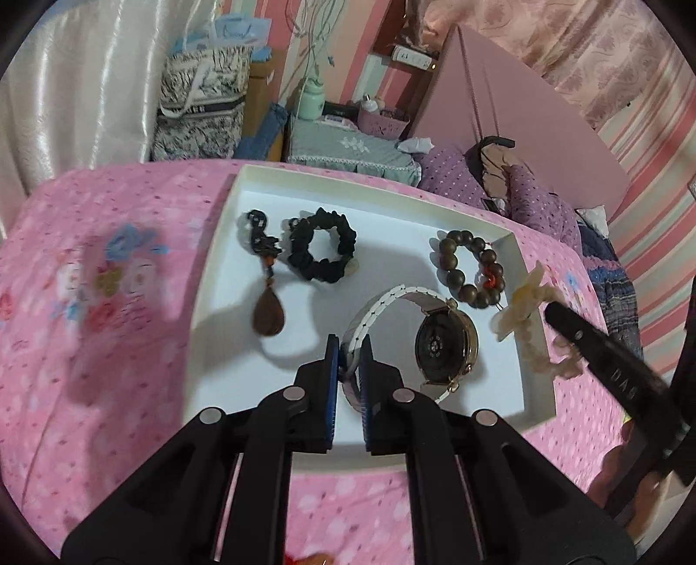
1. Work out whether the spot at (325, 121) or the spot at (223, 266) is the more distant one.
the spot at (325, 121)
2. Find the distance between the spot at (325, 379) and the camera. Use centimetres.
8.7 centimeters
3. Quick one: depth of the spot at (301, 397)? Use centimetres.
7.4 centimeters
